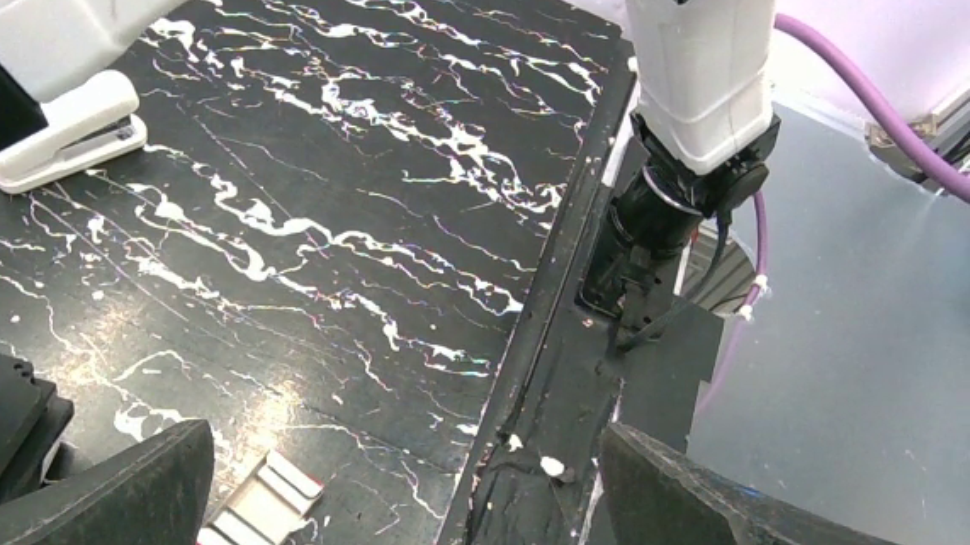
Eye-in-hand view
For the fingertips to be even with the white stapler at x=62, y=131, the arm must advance 303 millimeters.
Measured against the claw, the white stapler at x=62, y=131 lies left.
